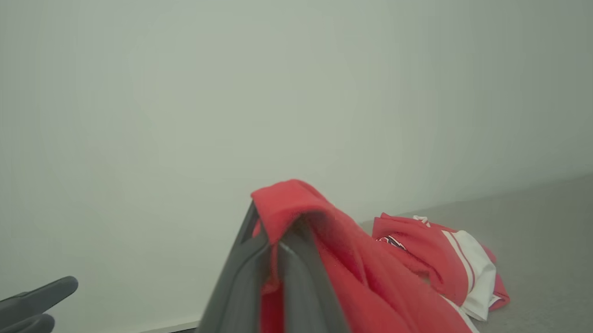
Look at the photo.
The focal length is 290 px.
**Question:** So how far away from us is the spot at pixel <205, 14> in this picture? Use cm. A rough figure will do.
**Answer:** I'd say 68 centimetres.

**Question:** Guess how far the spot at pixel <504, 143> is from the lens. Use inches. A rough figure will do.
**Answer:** Roughly 34 inches.

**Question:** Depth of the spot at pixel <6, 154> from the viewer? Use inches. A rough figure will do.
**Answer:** Roughly 26 inches.

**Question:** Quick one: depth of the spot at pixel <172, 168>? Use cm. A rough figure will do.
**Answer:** Maybe 75 centimetres.

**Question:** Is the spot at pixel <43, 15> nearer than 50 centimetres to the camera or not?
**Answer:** No.

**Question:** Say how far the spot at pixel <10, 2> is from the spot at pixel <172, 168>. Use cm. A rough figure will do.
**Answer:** Around 56 centimetres, point to point.

